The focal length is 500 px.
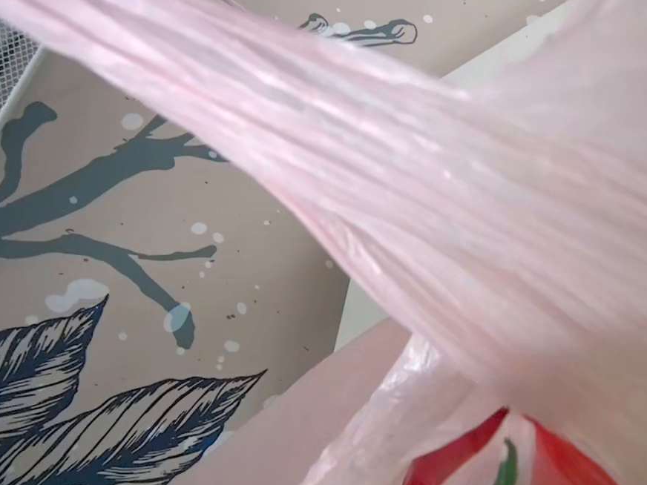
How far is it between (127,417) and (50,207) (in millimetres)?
186

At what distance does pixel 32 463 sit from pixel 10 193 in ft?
0.685

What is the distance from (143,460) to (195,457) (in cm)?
4.5

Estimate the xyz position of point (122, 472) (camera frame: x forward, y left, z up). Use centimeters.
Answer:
(50.4, 16.6, -19.0)

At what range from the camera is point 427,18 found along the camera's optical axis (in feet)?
1.701

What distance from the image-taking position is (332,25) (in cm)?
57.5

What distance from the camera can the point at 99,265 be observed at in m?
0.526

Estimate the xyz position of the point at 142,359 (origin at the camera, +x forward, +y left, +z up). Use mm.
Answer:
(528, 157, -102)

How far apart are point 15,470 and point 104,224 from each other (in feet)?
0.649

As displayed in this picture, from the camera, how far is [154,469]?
0.515 metres

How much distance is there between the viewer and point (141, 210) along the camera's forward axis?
552 mm

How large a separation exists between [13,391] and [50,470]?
6.7 centimetres

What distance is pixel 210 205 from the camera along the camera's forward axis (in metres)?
0.585

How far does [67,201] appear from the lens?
0.524 metres

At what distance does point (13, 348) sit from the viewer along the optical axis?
1.595ft

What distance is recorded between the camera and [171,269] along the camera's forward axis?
55.5cm

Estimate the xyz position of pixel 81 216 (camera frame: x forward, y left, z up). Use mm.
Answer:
(526, 206, 22)
